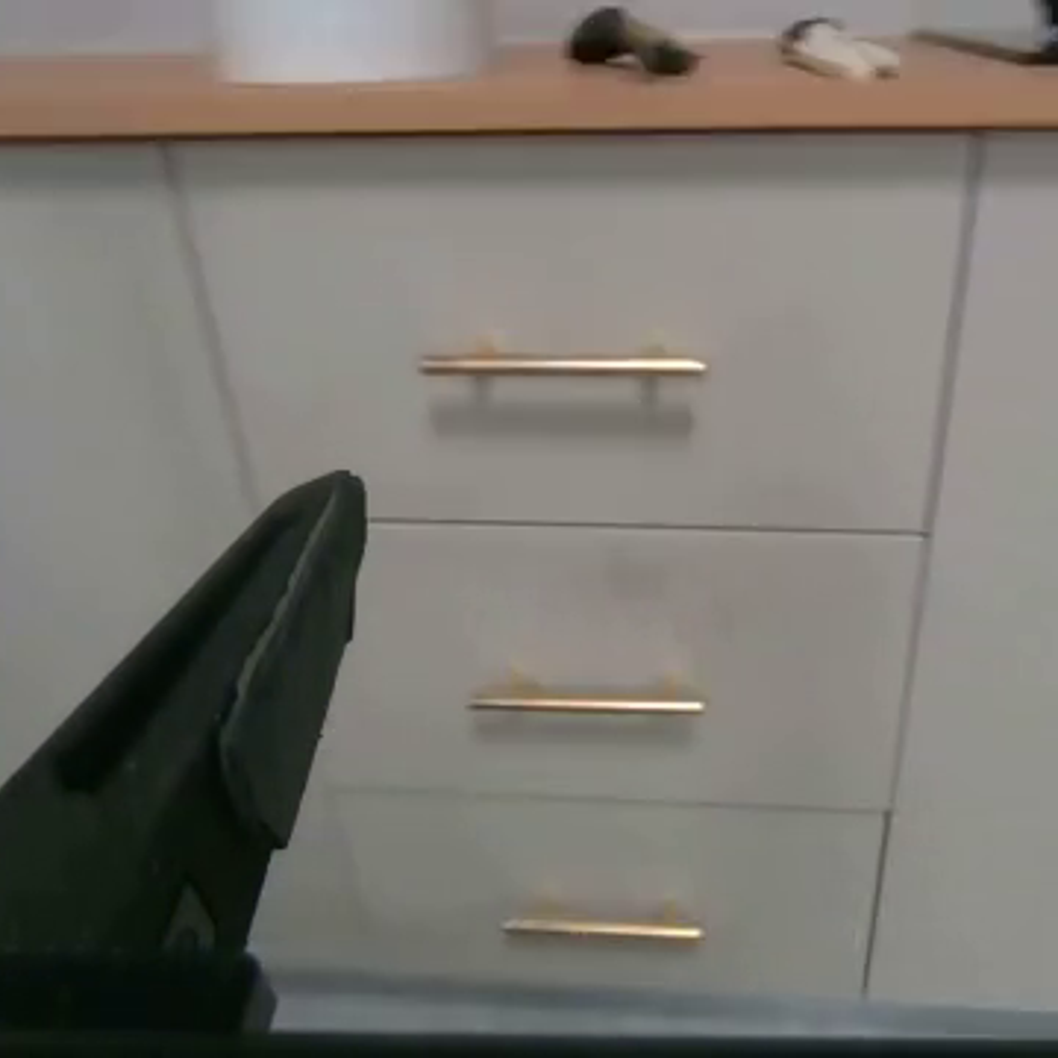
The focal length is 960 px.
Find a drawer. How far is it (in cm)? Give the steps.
Position in the image: (753, 254)
Edge pixels: (218, 333), (944, 333)
Size in the image = 944 − 218 = 726 px
Actual size ≈ 38.0 cm
Depth = focal length × actual size ÷ size in the image = 960 × 38.0 ÷ 726 = 50.2 cm
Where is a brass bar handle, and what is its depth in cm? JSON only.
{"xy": [524, 927], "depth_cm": 76.1}
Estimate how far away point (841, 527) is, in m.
0.54
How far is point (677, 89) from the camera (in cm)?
42.7
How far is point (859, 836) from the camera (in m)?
0.68
